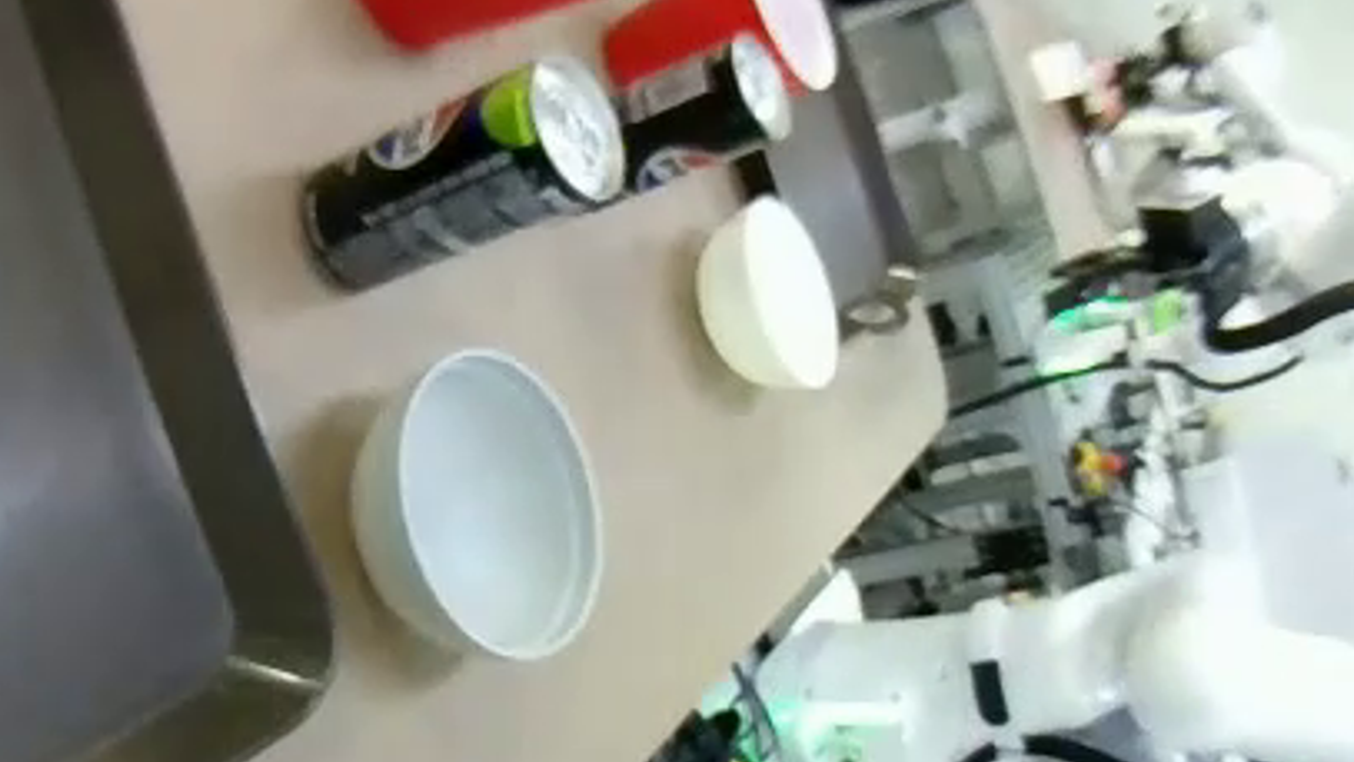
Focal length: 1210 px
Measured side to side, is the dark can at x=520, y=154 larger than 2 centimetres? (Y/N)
Y
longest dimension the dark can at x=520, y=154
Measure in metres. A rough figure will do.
Best guess, 0.12 metres.
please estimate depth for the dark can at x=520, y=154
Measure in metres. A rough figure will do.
Maybe 0.37 metres.
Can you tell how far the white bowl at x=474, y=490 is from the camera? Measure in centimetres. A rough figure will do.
Maybe 47 centimetres.
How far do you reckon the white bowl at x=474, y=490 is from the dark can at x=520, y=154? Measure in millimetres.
I'd say 143 millimetres.
